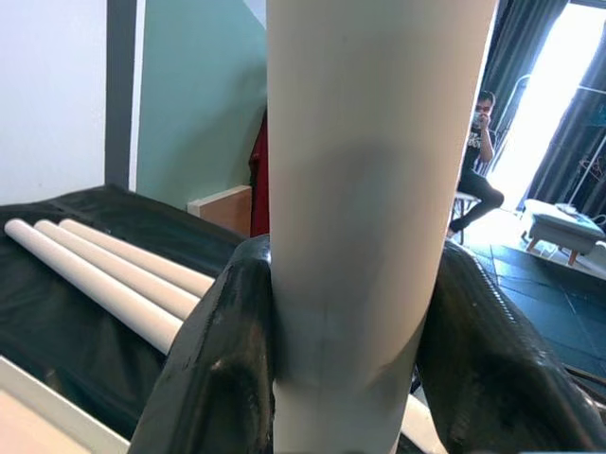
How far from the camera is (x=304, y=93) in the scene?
5.7cm

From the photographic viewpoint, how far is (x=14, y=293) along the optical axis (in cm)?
42.2

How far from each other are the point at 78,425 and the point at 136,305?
0.142 m

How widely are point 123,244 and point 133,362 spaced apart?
0.676 ft

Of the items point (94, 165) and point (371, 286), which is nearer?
point (371, 286)

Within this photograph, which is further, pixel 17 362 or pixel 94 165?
pixel 94 165

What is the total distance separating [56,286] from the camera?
1.459 ft

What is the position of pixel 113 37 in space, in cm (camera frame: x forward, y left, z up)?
(77.2, 40.3, 39.0)

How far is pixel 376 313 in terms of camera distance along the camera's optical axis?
0.211 feet

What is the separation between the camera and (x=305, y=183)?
0.198 feet

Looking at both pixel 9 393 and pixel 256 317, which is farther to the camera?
pixel 9 393

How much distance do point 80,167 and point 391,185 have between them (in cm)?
90.0

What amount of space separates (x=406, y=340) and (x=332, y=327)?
0.048ft

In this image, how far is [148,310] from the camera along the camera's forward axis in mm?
406

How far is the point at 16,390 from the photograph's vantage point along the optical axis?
298 mm

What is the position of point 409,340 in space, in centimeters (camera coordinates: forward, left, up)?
(7.1, -1.9, -2.1)

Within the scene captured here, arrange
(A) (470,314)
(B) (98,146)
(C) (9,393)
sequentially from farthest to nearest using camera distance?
(B) (98,146)
(C) (9,393)
(A) (470,314)

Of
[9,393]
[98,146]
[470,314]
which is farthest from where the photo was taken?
[98,146]

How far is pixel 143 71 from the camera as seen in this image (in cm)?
87.2

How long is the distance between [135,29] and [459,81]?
948 millimetres

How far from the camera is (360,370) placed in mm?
71

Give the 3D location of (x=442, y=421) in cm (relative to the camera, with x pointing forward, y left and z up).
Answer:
(6.8, -2.4, -3.5)

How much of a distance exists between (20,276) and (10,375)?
18.6 cm
